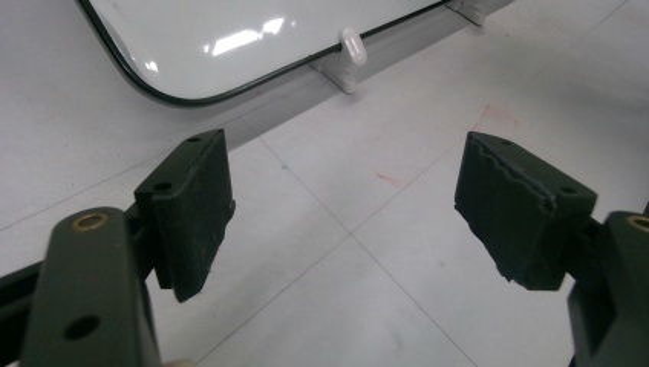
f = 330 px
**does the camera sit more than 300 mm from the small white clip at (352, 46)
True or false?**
False.

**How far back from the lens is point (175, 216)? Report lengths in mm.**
About 73 mm.

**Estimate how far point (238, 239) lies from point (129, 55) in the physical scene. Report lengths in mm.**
About 88 mm.

